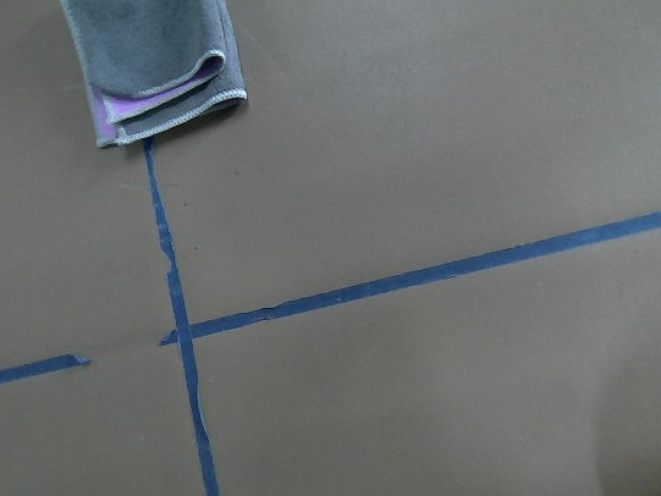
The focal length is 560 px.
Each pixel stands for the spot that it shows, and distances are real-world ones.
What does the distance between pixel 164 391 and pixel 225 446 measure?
58mm

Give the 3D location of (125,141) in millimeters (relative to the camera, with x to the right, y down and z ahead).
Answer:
(-148, -77, 409)

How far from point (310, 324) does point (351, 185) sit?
0.100 meters

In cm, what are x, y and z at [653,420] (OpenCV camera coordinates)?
(19.7, 10.5, 34.2)

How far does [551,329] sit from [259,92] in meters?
0.257

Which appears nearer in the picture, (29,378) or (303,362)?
(303,362)

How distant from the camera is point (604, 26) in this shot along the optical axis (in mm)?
374

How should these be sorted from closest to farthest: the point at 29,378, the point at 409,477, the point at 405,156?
the point at 409,477 < the point at 405,156 < the point at 29,378

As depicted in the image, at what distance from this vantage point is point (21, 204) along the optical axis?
432 millimetres

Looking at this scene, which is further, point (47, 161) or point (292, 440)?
point (47, 161)

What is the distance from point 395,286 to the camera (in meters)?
0.378

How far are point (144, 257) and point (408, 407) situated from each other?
21.4 centimetres

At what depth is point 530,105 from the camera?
1.235 ft

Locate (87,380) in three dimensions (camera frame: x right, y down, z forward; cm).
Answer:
(-17.6, 9.6, 40.7)

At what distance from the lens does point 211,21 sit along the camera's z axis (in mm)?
391

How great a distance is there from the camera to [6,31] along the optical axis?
17.82 inches

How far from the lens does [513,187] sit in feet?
1.221

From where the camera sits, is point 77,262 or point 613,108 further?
point 77,262

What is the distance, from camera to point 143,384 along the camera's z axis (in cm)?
40.0

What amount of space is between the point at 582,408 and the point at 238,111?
305 millimetres

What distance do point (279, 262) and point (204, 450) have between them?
0.139 meters

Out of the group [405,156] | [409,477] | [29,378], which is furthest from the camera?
[29,378]

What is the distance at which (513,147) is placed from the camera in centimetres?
37.5
